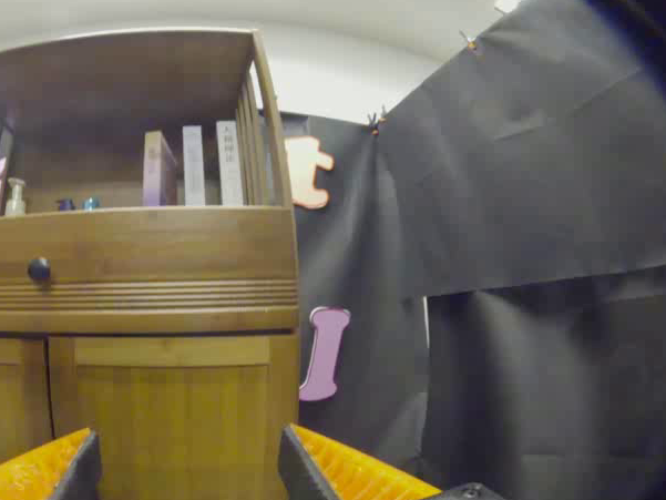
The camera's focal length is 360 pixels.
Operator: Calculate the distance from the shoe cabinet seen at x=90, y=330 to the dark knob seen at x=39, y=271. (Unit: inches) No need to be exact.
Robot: 3 in
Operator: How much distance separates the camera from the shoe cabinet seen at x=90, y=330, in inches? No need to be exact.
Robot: 11 in
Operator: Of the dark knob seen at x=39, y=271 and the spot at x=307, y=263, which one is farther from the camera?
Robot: the spot at x=307, y=263
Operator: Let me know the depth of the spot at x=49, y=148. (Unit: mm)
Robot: 616 mm
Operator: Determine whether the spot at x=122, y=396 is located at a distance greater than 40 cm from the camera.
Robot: no
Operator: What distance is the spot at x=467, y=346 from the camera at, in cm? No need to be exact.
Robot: 88 cm
